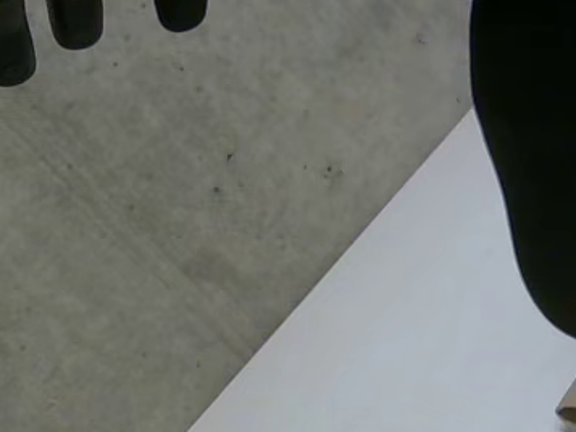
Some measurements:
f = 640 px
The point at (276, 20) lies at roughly 0.726 metres from the camera.
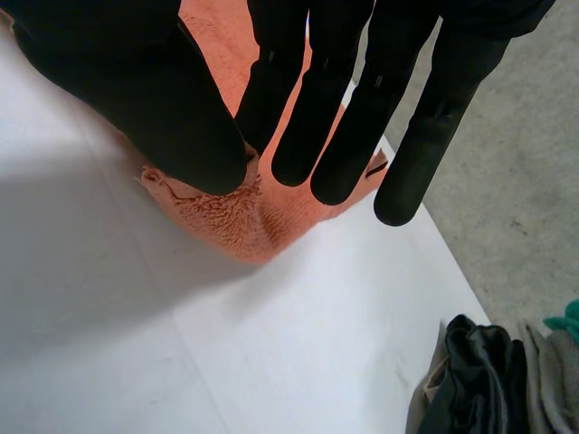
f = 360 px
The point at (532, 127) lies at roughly 0.517 metres from the camera.
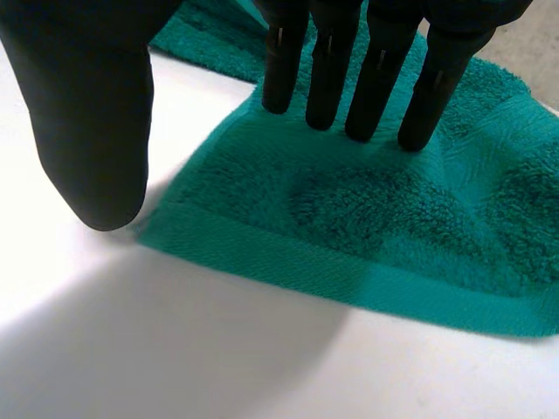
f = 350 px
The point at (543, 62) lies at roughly 0.560 metres from the camera.
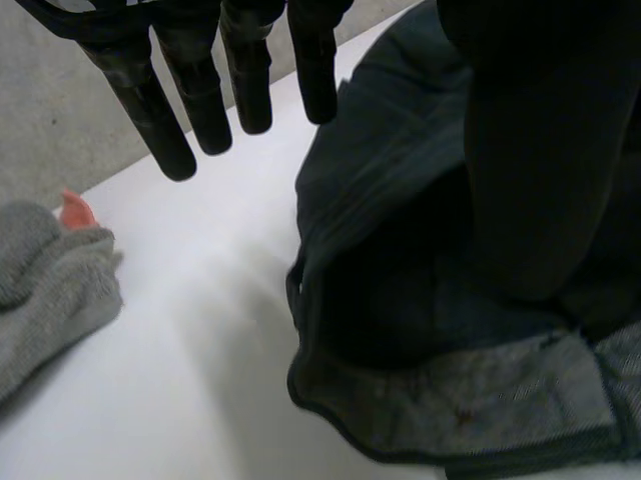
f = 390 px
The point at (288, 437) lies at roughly 0.161 metres from the camera.
